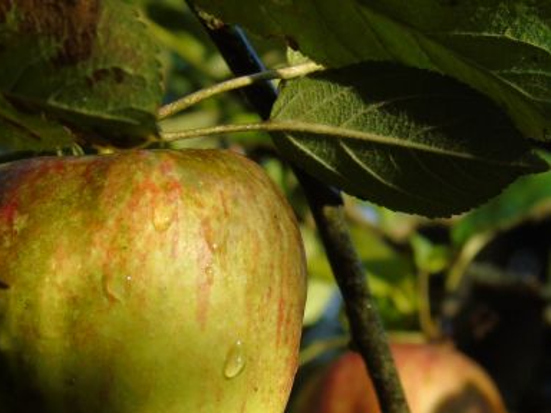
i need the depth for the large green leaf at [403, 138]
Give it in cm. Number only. 41.8
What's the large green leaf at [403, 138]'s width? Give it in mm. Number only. 29
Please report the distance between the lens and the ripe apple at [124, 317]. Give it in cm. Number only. 39.3
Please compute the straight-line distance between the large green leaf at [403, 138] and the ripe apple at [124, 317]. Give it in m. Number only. 0.073
